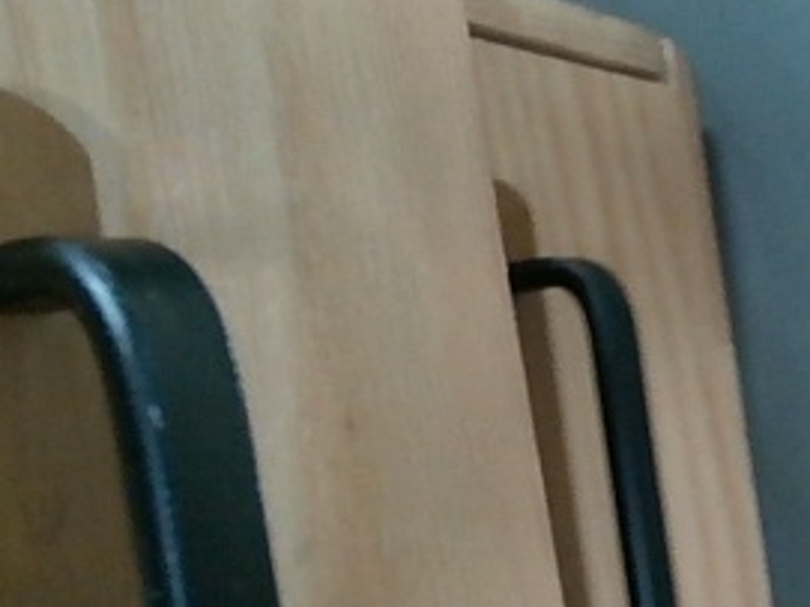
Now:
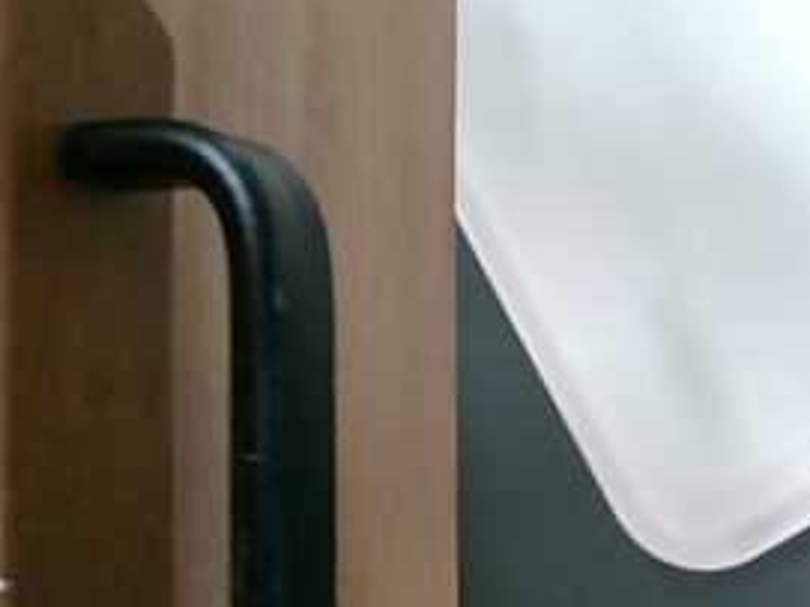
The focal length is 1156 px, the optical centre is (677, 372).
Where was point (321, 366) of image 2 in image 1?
moved
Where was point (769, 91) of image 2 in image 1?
out of view
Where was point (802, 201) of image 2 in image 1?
out of view
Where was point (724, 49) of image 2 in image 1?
out of view
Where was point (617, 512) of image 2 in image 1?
out of view
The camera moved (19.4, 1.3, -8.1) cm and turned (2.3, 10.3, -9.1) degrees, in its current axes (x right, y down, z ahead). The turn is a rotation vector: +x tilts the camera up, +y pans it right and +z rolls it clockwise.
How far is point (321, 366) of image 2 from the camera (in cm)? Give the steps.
In image 1: it moved, so can't triangulate
Estimated depth ≈ 14.0 cm
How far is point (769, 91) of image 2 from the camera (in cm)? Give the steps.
In image 1: out of view, so can't triangulate
Estimated depth ≈ 37.2 cm
